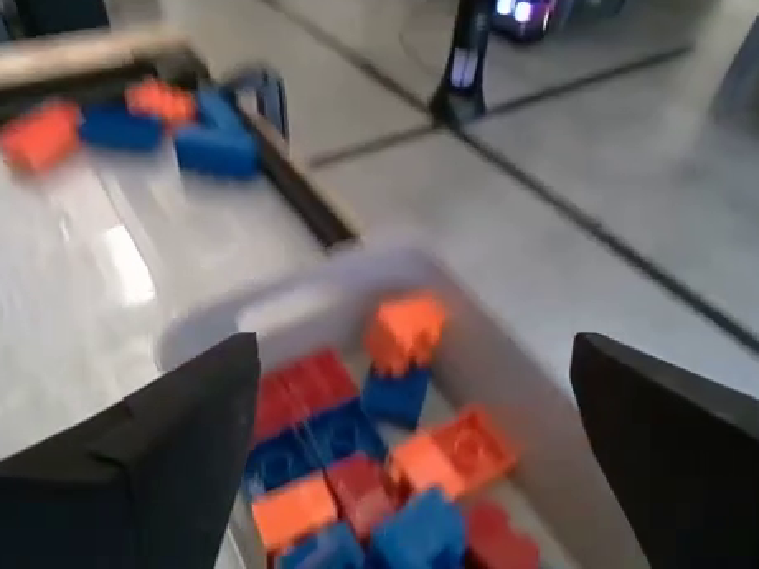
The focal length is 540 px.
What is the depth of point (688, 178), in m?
2.000
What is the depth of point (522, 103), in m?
2.363
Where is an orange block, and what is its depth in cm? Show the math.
Position in the image: (296, 510)
Opposite edges: (259, 531), (330, 491)
Span in pixels = √((330 - 259)² + (531 - 491)²) = 81 px
Actual span ≈ 3.3 cm
Depth = focal length × actual span / span in pixels = 540 × 3.3 / 81 = 22.0 cm
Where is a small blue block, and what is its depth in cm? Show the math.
Position in the image: (395, 395)
Opposite edges: (366, 384), (423, 400)
Span in pixels = √((423 - 366)² + (400 - 384)²) = 59 px
Actual span ≈ 3.0 cm
Depth = focal length × actual span / span in pixels = 540 × 3.0 / 59 = 27.5 cm
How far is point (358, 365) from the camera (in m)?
0.294
